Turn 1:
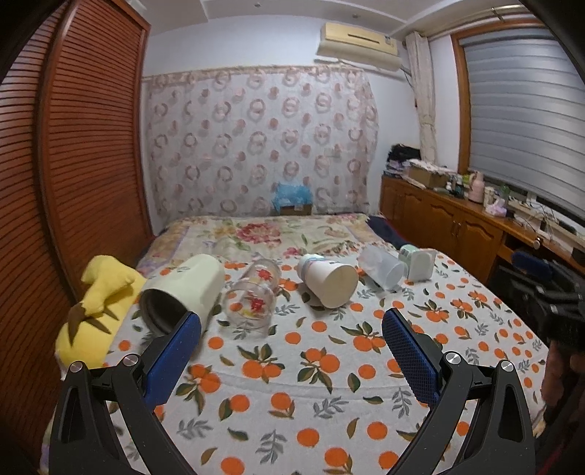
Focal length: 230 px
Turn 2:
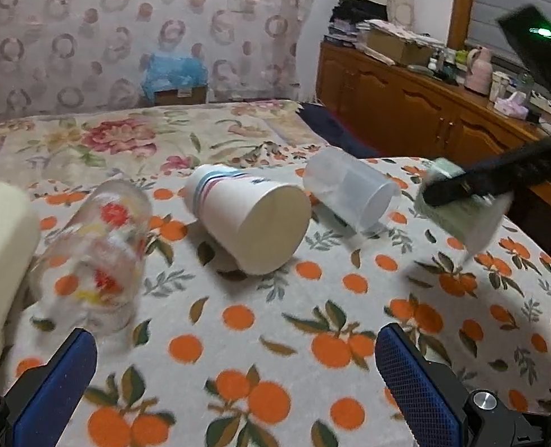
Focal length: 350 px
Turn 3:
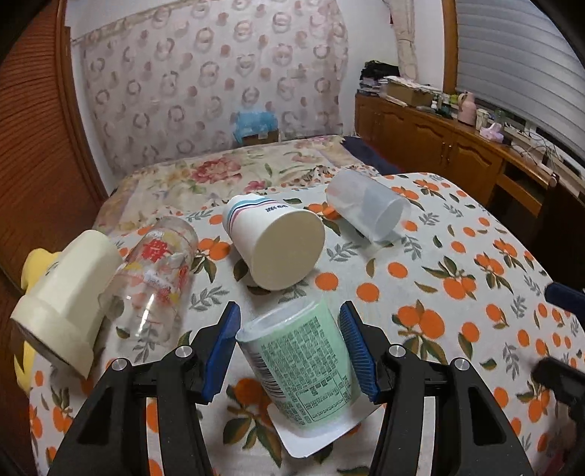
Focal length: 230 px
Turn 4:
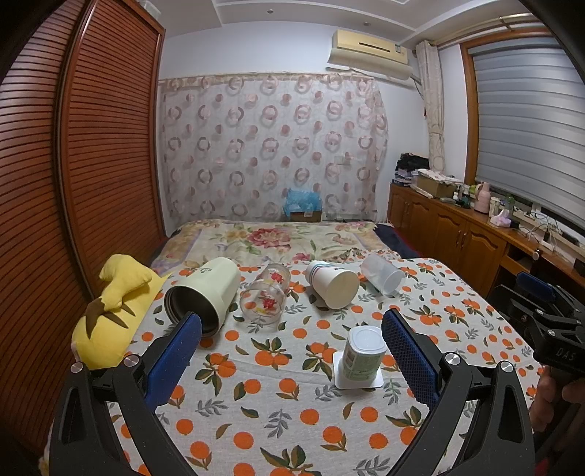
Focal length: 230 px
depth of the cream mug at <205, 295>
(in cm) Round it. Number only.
27
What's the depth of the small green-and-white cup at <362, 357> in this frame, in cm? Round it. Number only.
21
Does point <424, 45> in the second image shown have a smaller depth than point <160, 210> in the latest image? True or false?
False.
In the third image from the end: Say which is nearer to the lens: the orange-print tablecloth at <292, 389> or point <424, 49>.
orange-print tablecloth at <292, 389>
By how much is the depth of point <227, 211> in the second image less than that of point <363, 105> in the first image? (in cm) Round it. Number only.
164
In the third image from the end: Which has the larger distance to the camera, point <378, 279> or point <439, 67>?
point <439, 67>
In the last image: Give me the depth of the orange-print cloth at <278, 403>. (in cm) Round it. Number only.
21
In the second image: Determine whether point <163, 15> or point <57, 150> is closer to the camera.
point <57, 150>
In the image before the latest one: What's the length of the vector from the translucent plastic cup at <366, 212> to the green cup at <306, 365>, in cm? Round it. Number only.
17
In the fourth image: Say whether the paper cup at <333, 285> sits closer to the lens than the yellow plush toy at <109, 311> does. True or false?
True.
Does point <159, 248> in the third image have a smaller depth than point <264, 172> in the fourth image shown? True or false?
True.
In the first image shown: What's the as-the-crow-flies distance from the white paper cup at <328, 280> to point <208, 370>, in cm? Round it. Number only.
20
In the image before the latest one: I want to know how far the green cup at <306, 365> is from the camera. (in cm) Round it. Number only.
8
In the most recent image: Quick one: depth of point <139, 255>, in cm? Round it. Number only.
98
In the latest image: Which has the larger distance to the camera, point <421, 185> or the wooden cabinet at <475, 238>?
point <421, 185>
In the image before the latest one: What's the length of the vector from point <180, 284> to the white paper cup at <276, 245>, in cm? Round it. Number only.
9
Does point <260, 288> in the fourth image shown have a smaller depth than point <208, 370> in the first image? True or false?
False.
